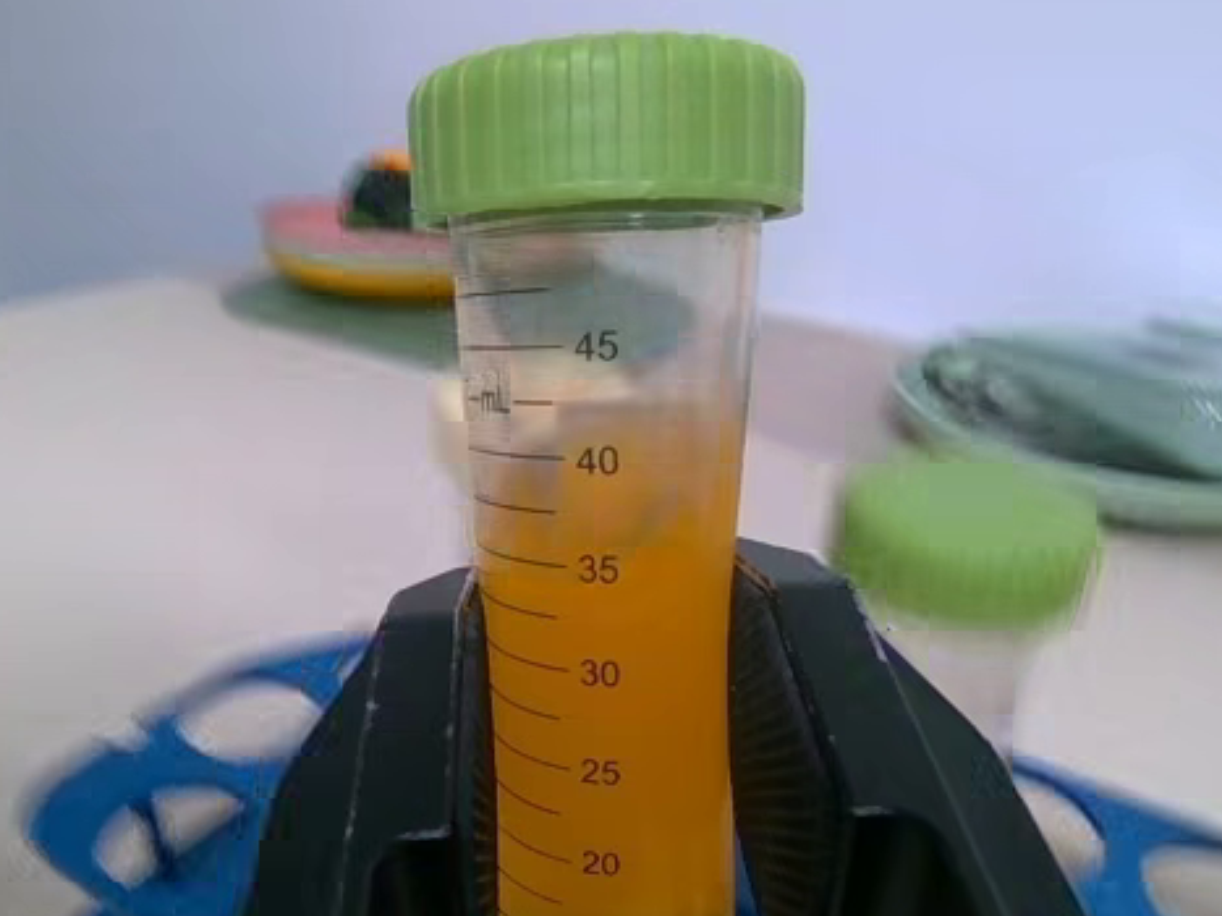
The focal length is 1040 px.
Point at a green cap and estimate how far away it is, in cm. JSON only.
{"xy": [590, 119], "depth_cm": 7.3}
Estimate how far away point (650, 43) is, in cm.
7.2
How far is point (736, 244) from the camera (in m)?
0.083
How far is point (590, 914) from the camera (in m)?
0.100
